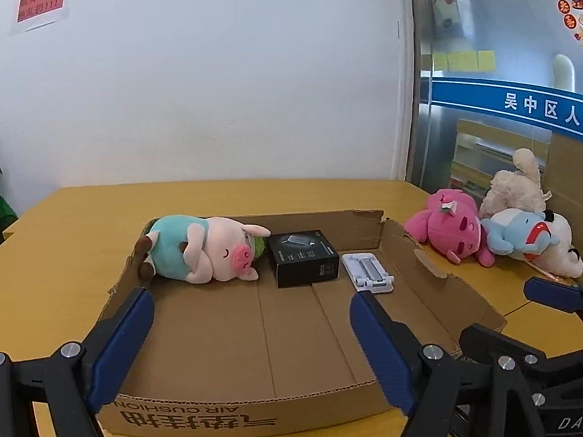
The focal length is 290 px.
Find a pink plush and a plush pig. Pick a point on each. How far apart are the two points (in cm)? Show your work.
Pink plush: at (450, 225), depth ~ 46.9 cm
Plush pig: at (190, 249), depth ~ 39.0 cm
Gap in the image plane ~ 47.7 cm
Depth gap = 46.9 - 39.0 = 7.9 cm
Distance = sqrt(gap in the image plane**2 + depth gap**2) = sqrt(47.7**2 + 7.9**2) = 48.3 cm
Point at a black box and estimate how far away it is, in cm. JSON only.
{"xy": [302, 257], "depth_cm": 42.4}
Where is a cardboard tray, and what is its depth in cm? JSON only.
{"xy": [234, 358], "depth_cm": 29.8}
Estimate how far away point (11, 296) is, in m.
0.349
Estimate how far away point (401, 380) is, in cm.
6.6
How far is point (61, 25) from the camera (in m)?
0.695
